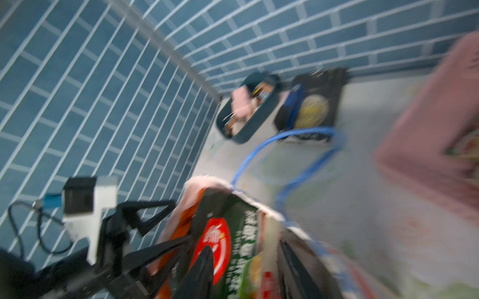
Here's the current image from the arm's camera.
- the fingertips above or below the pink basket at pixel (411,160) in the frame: Below
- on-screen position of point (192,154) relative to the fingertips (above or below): Above
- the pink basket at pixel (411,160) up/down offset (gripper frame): Down 6 centimetres
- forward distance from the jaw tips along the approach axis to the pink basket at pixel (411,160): 23 centimetres
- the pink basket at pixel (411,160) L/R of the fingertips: Right
